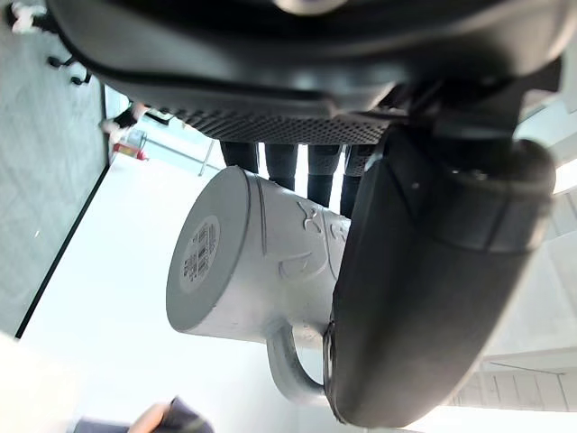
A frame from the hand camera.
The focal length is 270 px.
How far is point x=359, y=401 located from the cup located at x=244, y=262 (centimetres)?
4.8 centimetres
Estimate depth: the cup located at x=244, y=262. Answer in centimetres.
8.0 centimetres
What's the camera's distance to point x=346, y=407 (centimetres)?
7.3 centimetres
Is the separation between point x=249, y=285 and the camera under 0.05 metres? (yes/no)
No
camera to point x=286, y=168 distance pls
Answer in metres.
0.133 metres
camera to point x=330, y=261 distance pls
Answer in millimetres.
96 millimetres
